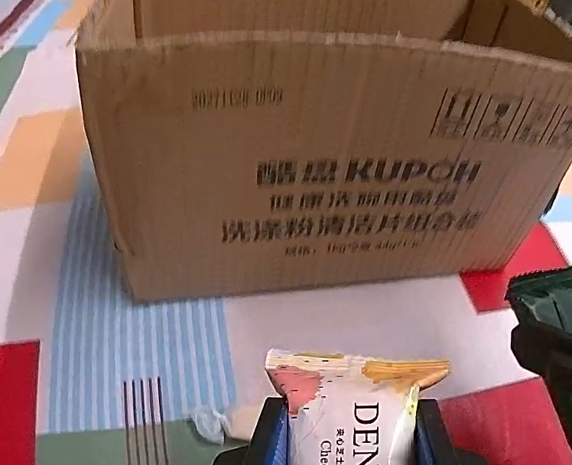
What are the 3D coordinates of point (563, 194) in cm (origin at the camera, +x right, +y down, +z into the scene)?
(23.6, -3.9, 35.5)

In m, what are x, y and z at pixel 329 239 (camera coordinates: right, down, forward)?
(0.021, 0.003, 0.235)

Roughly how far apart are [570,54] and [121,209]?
0.24m

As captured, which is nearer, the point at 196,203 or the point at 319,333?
the point at 196,203

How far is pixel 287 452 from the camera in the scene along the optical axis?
10.6cm

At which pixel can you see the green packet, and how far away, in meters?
[557,300], 0.156 meters

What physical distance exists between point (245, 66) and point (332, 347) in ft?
0.49

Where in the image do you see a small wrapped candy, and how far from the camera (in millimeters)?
(226, 421), 203 millimeters

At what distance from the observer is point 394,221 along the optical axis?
23.1 centimetres

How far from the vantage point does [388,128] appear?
0.19 meters

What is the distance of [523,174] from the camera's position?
21.6 centimetres

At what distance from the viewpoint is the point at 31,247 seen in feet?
0.92

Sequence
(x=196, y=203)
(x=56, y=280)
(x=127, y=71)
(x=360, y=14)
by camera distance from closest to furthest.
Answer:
1. (x=127, y=71)
2. (x=196, y=203)
3. (x=56, y=280)
4. (x=360, y=14)

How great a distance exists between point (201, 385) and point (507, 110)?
0.634ft

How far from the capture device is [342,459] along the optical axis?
0.332ft

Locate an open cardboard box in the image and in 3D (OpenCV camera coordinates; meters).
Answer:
[342,141], at (0.022, -0.037, 0.189)

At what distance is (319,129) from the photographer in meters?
0.18

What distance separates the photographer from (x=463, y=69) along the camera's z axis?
6.58 inches

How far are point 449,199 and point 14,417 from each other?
0.821 ft

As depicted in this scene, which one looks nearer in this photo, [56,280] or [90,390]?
[90,390]
